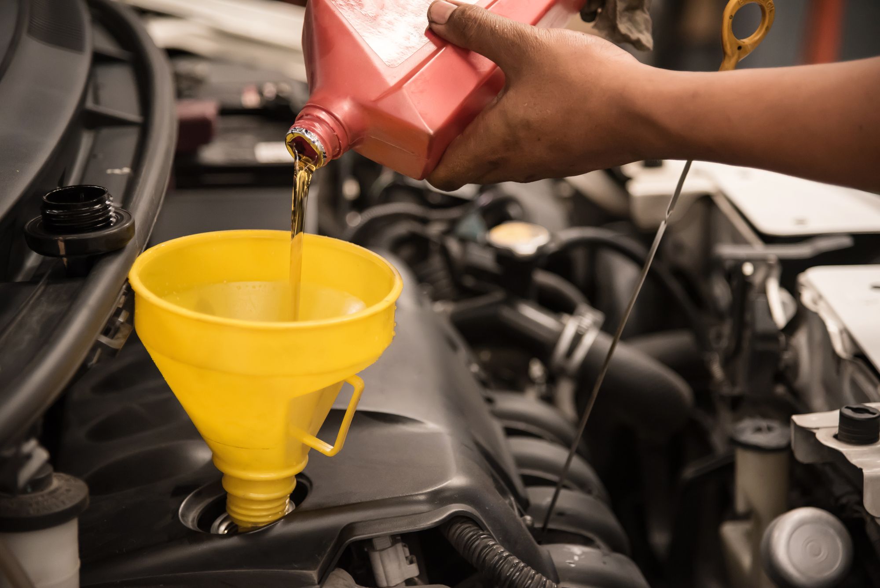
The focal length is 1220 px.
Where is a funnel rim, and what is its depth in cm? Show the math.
Pixel: (258, 324)
Edge pixels: (128, 274), (400, 290)
Size in the image = √((400 − 128)² + (290 − 274)²) = 272 px
Real size ≈ 12.9 cm
Distance = focal length × real size ÷ size in the image = 1220 × 12.9 ÷ 272 = 57.9 cm
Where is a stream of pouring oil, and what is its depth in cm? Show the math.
Pixel: (297, 227)
Edge pixels: (292, 319), (301, 155)
Size in the image = √((301 − 292)² + (319 − 155)²) = 164 px
Real size ≈ 8.4 cm
Distance = focal length × real size ÷ size in the image = 1220 × 8.4 ÷ 164 = 62.5 cm
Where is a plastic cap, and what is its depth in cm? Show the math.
Pixel: (761, 435)
Edge pixels: (733, 432), (789, 438)
Size in the image = √((789 − 733)² + (438 − 432)²) = 56 px
Real size ≈ 3.7 cm
Distance = focal length × real size ÷ size in the image = 1220 × 3.7 ÷ 56 = 80.6 cm
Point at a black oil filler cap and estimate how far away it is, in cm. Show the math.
Pixel: (78, 223)
Edge pixels: (24, 228), (133, 218)
Size in the image = √((133 − 24)² + (228 − 218)²) = 109 px
Real size ≈ 5.3 cm
Distance = focal length × real size ÷ size in the image = 1220 × 5.3 ÷ 109 = 59.3 cm
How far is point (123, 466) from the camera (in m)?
0.680
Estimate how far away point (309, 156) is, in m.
0.612
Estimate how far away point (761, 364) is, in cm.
88.8
